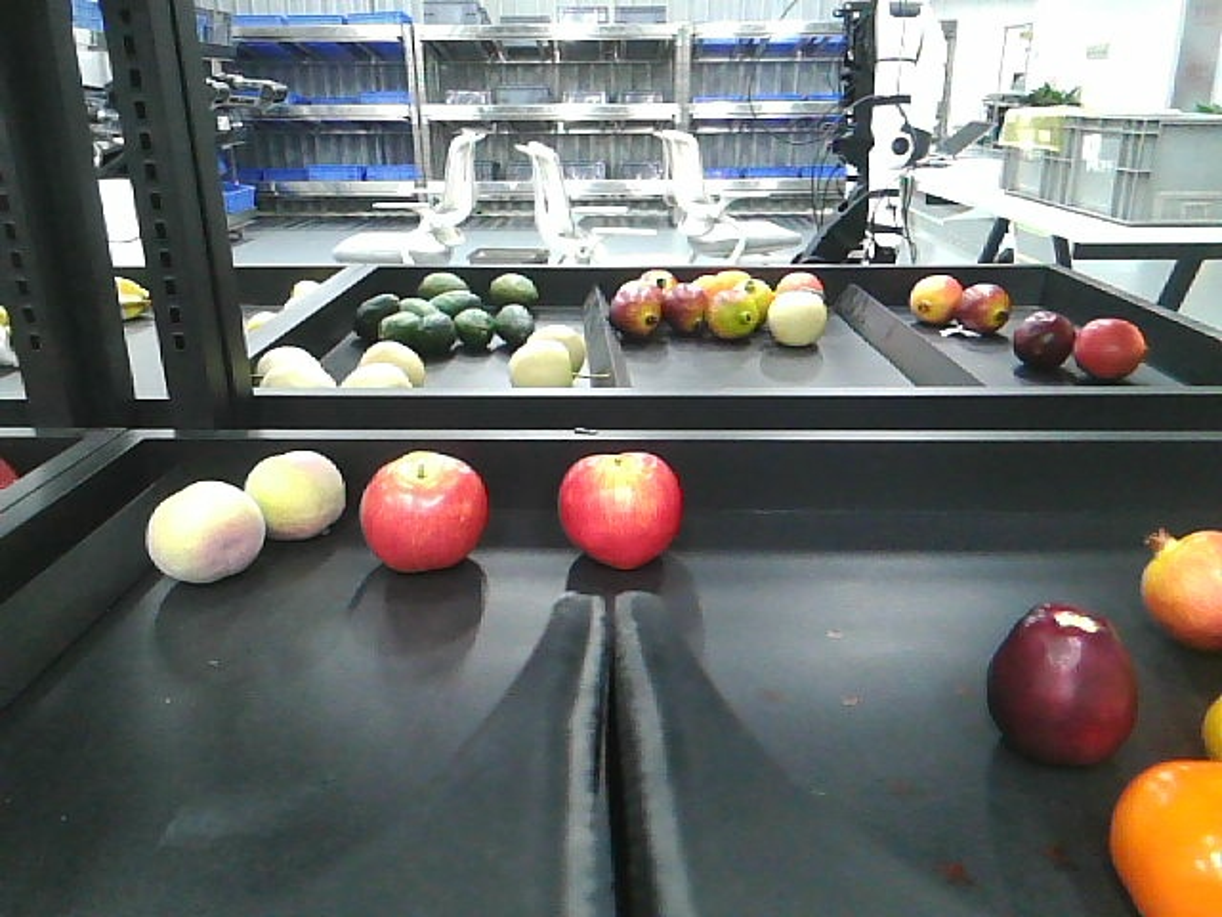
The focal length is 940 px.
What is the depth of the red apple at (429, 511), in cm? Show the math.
Physical size: about 9.8 cm
Edge pixels: (359, 511), (487, 511)
Size in the image = 487 - 359 = 128 px
Depth = focal length * physical size / size in the image = 940 * 9.8 / 128 = 72.0 cm
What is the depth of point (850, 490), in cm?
85.2
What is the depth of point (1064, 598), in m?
0.705
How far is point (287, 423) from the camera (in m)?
0.947
